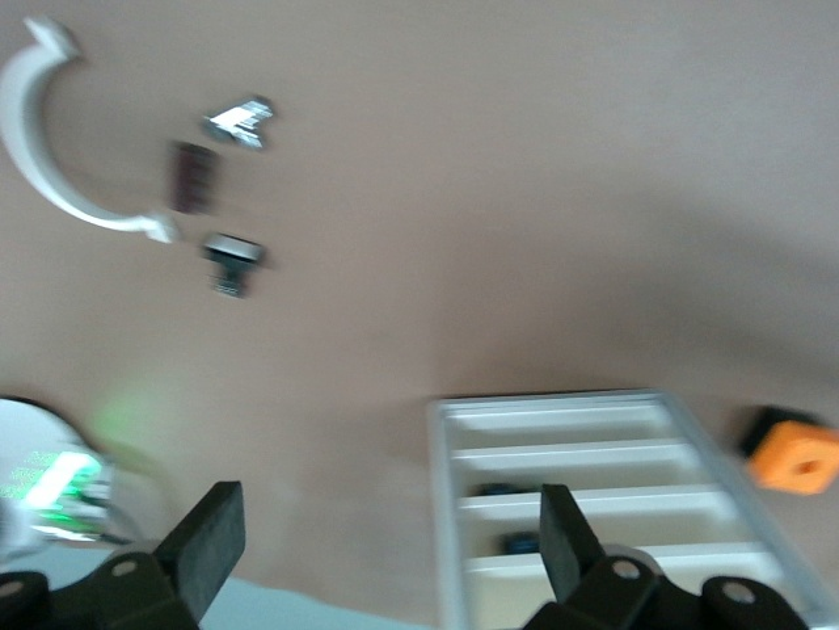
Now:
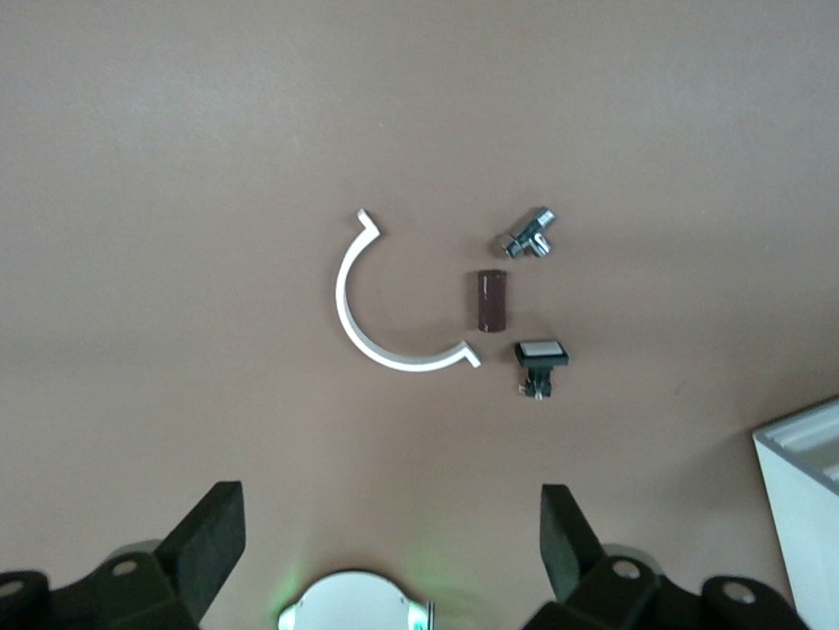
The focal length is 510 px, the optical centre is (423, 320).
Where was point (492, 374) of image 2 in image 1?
[186, 257]
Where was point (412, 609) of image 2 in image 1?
[82, 454]
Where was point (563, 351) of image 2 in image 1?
[256, 257]
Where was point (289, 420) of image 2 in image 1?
out of view
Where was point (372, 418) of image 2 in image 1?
[57, 258]
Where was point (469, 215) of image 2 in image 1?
[182, 77]
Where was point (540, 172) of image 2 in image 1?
[268, 56]
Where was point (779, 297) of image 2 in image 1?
[496, 282]
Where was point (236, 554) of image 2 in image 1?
on the gripper
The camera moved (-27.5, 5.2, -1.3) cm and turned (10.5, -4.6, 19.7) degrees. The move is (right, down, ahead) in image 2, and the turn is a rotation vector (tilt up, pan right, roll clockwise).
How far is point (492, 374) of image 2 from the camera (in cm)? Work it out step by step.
Match in image 1: (186, 257)
Lens distortion: small
Without the rotation = (186, 257) rotated by (-10.5, 4.6, -19.7) degrees = (240, 424)
Disparity in x = 240 - 492 = -252 px
Pixels from centre = 240 - 423 = -183 px
Depth = (focal length × move right - pixels from centre × move ahead) / disparity = (510 × (-27.5) - (-183) × (-1.3)) / (-252) = (-14025 - 237.9) / (-252) = -14262.9 / (-252) = 56.6 cm
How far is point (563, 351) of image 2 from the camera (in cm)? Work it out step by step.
Match in image 1: (256, 257)
Lens distortion: small
Without the rotation = (256, 257) rotated by (-10.5, 4.6, -19.7) degrees = (304, 401)
Disparity in x = 304 - 563 = -259 px
Pixels from centre = 304 - 423 = -119 px
Depth = (focal length × move right - pixels from centre × move ahead) / disparity = (510 × (-27.5) - (-119) × (-1.3)) / (-259) = (-14025 - 154.7) / (-259) = -14179.7 / (-259) = 54.7 cm
